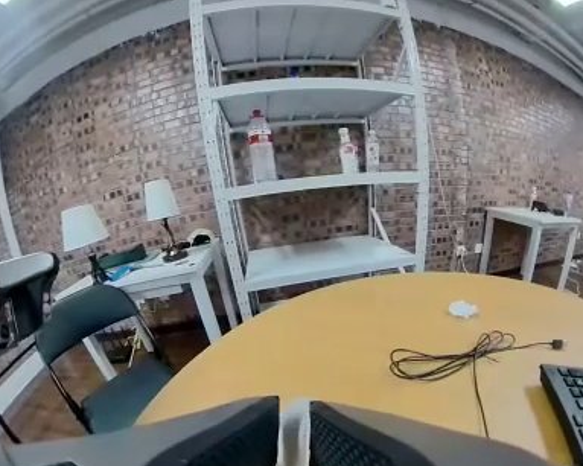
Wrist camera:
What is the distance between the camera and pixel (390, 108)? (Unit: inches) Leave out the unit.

58.7

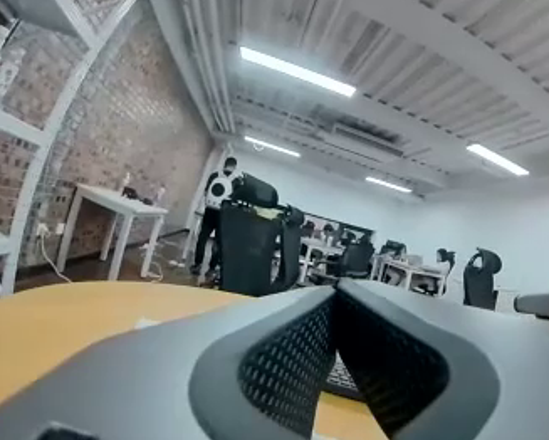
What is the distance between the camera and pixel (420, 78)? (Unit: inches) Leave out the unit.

82.6

